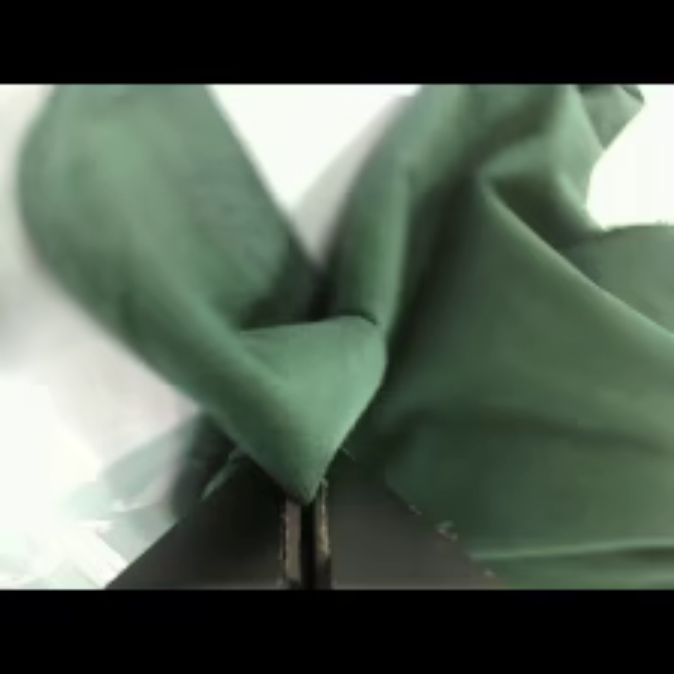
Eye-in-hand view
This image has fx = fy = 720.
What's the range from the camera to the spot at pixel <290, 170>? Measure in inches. 7.7in
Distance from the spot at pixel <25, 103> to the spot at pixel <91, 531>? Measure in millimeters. 111mm
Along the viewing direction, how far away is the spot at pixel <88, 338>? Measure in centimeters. 16.6cm
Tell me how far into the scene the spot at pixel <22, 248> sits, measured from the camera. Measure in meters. 0.144m
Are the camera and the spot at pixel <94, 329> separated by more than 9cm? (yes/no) yes
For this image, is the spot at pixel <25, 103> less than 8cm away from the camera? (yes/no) no
